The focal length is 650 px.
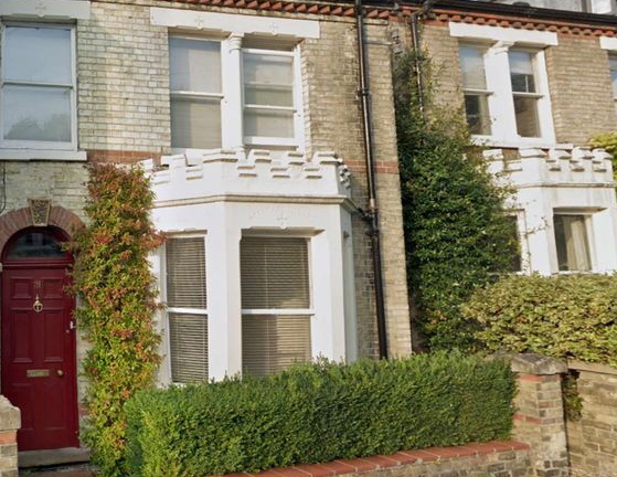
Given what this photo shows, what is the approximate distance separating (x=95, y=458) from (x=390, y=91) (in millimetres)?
6763

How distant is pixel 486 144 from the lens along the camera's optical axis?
11.6 m

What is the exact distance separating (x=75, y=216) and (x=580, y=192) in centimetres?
815

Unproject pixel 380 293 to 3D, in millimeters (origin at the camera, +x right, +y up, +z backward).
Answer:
(1057, -805, -9625)

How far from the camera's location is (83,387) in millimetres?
8181

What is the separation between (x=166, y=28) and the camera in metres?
9.36

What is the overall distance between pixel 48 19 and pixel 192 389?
5.76 m

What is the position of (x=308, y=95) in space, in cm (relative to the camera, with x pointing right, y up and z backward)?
(0, 219, -998)

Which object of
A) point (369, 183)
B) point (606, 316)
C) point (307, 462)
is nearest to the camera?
point (307, 462)

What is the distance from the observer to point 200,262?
323 inches

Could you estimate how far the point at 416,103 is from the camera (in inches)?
438

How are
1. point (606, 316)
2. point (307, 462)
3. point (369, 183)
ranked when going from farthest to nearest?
point (369, 183)
point (606, 316)
point (307, 462)

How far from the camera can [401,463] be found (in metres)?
6.23

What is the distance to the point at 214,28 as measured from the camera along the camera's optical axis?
9.61m

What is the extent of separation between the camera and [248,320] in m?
8.18

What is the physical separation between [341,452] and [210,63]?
20.3 feet

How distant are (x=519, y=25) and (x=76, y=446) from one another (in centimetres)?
1041

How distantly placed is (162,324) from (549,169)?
6.83 meters

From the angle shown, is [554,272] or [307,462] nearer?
[307,462]

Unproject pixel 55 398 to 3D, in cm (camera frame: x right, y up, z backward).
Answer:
(-325, -205, -833)

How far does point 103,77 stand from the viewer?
29.4 feet

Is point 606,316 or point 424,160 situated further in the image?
point 424,160

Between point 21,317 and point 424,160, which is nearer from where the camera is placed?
point 21,317
